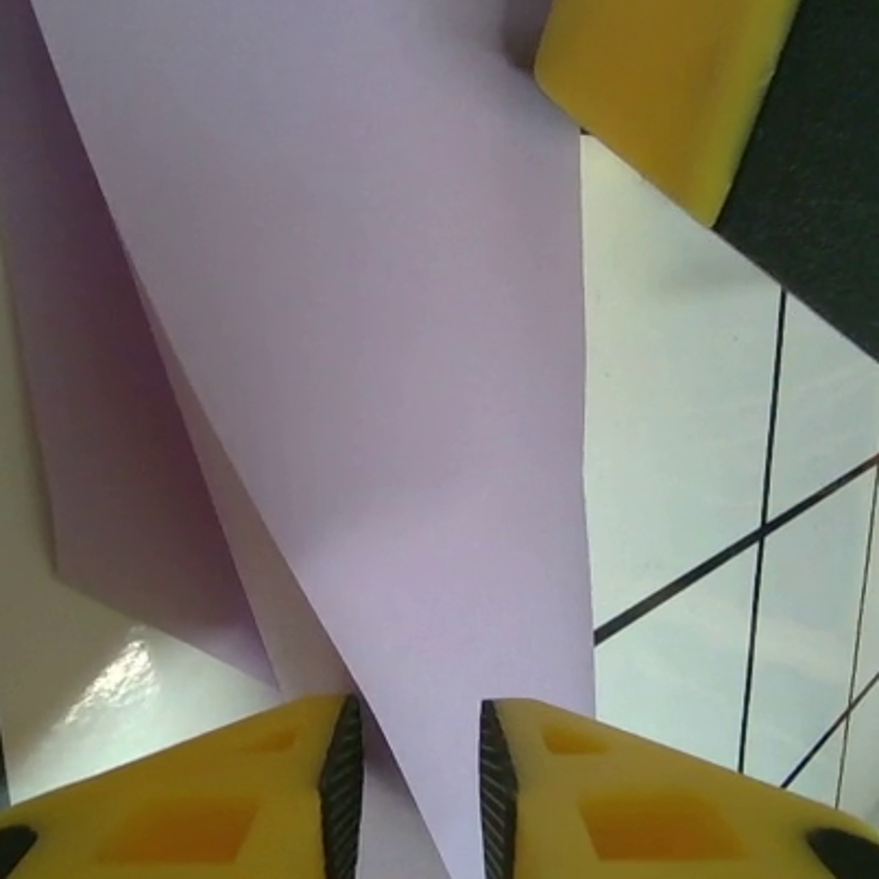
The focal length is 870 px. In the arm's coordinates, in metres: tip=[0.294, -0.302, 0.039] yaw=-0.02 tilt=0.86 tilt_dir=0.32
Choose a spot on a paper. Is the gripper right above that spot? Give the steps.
Paper: pixel (336, 175)
Going straight down, the gripper lands at: (256, 651)
Offset right in the picture: about 0.014 m
Offset up in the picture: about 0.060 m
Picture right, in the arm's axes = (cos(yaw), sin(yaw)) = (cos(-0.02), sin(-0.02)) = (1.000, -0.020)
Picture up, in the arm's axes = (-sin(yaw), cos(yaw)) = (0.020, 1.000)
Move = offset right * picture right + offset up * picture up = 0.014 * (1.000, -0.020) + 0.060 * (0.020, 1.000) = (0.015, 0.060) m
New position = tip + move = (0.294, -0.302) + (0.015, 0.060) = (0.309, -0.242) m
Length of the move = sqrt(0.015^2 + 0.060^2) = 0.062 m
Lined up (within 0.02 m)? 0.062 >= 0.02, so no
